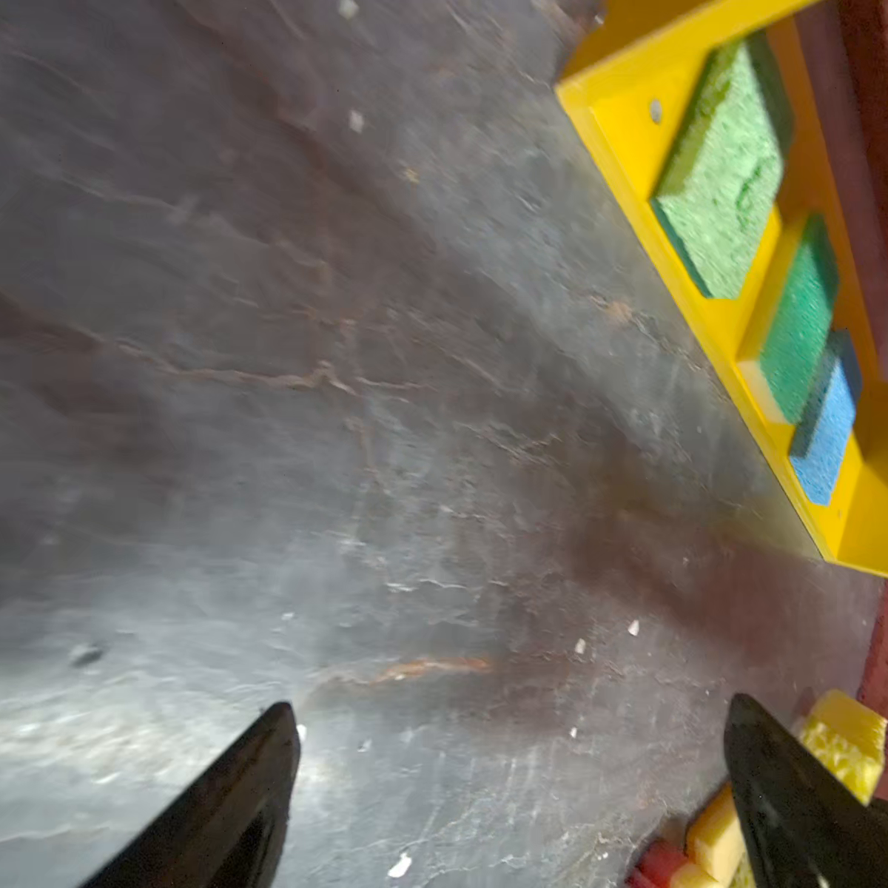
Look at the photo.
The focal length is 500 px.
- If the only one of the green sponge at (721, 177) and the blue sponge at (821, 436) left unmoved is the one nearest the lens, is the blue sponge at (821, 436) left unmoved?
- No
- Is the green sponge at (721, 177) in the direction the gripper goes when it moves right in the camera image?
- Yes
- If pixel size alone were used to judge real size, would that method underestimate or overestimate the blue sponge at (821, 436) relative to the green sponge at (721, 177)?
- Underestimate
